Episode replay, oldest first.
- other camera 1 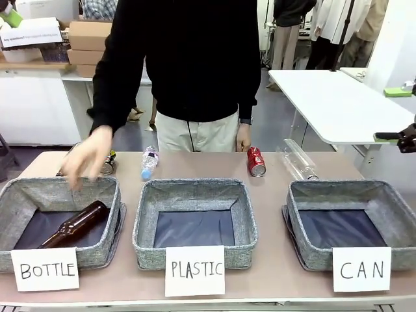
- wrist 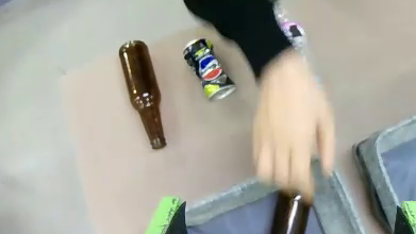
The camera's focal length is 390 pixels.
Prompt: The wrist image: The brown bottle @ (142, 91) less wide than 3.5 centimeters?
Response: No

